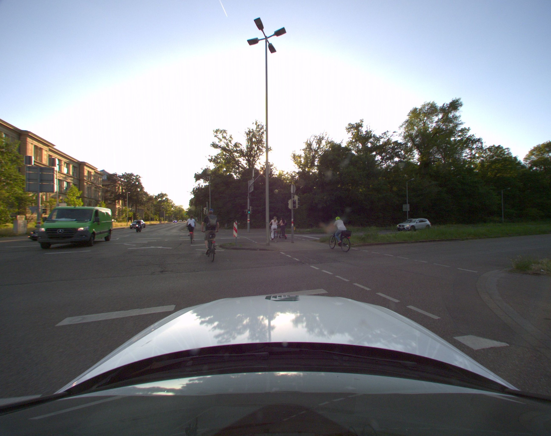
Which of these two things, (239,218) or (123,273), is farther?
(239,218)

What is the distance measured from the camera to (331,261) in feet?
24.8

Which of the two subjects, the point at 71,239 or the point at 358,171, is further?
the point at 358,171

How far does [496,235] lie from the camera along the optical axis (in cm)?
1750

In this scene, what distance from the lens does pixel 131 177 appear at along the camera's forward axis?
2905 inches

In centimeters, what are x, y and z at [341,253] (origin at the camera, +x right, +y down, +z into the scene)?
(283, 162, 931)

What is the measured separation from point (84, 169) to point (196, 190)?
131ft

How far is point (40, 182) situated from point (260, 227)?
24300 mm

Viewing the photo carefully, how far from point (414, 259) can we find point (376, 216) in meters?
27.5

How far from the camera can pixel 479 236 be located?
16.8m

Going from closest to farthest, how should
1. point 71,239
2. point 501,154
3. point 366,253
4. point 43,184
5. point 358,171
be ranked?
point 366,253 → point 71,239 → point 43,184 → point 358,171 → point 501,154

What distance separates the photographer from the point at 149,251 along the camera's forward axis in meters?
9.78

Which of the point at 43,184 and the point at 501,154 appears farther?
the point at 501,154

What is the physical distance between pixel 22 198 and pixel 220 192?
2414cm

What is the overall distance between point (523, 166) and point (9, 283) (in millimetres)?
100822

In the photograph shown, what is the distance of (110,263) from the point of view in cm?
730

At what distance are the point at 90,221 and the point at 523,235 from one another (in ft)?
108

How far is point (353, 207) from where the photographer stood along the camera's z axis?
3217 centimetres

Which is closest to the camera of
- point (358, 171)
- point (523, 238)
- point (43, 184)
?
point (523, 238)

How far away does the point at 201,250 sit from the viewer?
32.3 feet

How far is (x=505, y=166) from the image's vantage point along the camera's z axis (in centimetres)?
5022

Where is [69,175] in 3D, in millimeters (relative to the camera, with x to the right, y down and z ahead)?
(-49741, -9689, 48841)

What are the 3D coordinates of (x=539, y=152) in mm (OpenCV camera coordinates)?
(77321, -18867, 61240)
